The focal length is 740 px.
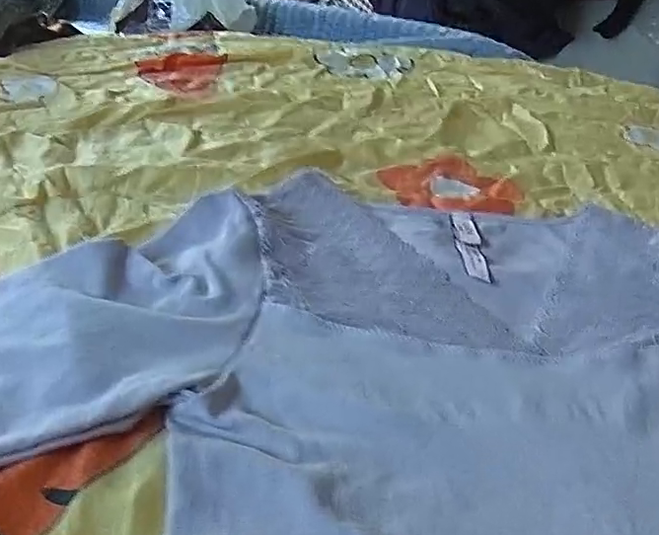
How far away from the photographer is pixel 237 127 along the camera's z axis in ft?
1.779

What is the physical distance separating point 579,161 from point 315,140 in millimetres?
199

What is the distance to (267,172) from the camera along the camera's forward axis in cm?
45.1

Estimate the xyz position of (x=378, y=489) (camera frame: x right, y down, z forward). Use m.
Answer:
(0.017, 0.076, 0.247)

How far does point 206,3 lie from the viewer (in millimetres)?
890

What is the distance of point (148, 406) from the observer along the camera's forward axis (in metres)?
0.269

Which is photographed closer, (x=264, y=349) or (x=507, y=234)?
(x=264, y=349)

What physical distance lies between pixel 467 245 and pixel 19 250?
24.2cm

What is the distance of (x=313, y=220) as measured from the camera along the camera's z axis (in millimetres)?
408

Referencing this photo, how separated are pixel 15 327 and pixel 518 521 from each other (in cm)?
22.2

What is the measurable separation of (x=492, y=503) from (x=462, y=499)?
1.1cm

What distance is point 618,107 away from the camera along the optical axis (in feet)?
2.225

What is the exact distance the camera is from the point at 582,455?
10.53 inches

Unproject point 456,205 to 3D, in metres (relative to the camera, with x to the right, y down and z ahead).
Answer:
(0.079, -0.040, 0.457)

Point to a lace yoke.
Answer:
(479, 466)

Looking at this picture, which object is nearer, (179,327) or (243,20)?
(179,327)

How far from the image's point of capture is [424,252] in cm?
39.1

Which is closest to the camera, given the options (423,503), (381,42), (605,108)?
(423,503)
